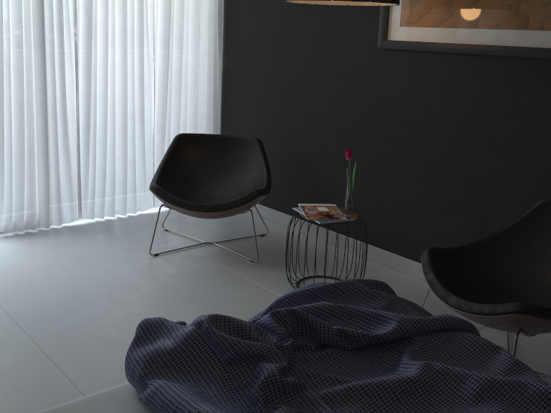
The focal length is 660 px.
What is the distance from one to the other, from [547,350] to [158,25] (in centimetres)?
334

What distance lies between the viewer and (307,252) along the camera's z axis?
14.3ft

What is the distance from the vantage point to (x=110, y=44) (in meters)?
4.53

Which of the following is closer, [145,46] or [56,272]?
[56,272]

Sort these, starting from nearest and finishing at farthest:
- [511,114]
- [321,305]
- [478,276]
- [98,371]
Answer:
[321,305] < [98,371] < [478,276] < [511,114]

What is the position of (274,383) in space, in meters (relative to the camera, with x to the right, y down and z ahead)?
(0.00, 0.43, 1.63)

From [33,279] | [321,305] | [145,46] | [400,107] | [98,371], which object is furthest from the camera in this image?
[145,46]

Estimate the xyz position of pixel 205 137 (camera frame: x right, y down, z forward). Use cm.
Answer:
(-49, -48, 458)

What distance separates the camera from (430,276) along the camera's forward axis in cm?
295

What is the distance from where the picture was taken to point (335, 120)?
432 cm

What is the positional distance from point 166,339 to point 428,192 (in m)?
2.39

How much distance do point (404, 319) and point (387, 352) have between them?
0.35 feet

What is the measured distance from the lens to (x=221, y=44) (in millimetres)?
5123

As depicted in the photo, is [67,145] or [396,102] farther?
[67,145]

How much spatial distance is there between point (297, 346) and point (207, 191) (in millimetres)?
2661

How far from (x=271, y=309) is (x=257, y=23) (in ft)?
10.4

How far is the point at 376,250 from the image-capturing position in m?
4.20

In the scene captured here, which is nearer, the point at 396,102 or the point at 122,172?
the point at 396,102

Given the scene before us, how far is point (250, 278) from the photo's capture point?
3.86 metres

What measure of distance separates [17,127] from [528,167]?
10.2ft

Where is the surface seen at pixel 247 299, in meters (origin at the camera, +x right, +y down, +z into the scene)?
(-0.15, 0.50, 3.56)

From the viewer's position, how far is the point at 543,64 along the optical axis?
126 inches

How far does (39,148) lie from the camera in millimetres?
4390
